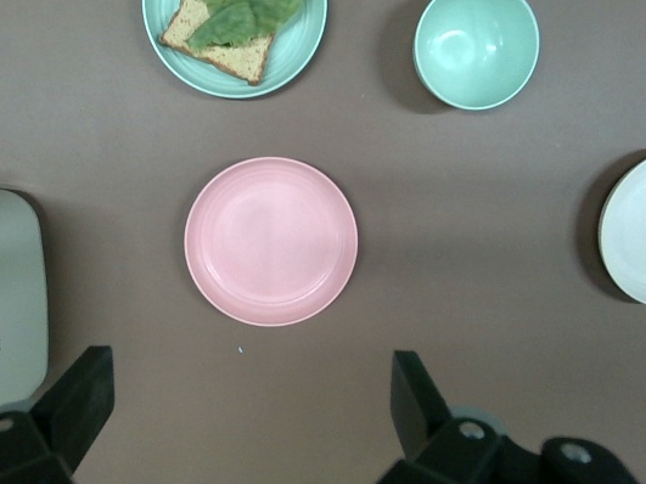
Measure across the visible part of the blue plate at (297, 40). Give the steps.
Physical size ≈ 20.1 cm
Edges: (142, 3), (326, 3)
Size in pixels = 326 − 142 = 184 px
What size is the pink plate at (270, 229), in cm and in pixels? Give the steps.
Physical size ≈ 20.0 cm
Edges: (185, 242), (357, 242)
Size in pixels = 357 − 185 = 172 px
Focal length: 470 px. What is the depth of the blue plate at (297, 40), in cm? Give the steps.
Distance = focal length × physical size ÷ size in pixels = 470 × 20.1 ÷ 184 = 51.3 cm
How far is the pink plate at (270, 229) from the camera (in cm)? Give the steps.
Distance = focal length × physical size ÷ size in pixels = 470 × 20.0 ÷ 172 = 54.7 cm
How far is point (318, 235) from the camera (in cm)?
56.5
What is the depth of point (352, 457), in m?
0.60
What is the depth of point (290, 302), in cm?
56.8
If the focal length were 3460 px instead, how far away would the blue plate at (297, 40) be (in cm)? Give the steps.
Distance = focal length × physical size ÷ size in pixels = 3460 × 20.1 ÷ 184 = 378.0 cm
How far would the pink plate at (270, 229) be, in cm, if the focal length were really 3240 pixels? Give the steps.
Distance = focal length × physical size ÷ size in pixels = 3240 × 20.0 ÷ 172 = 376.7 cm
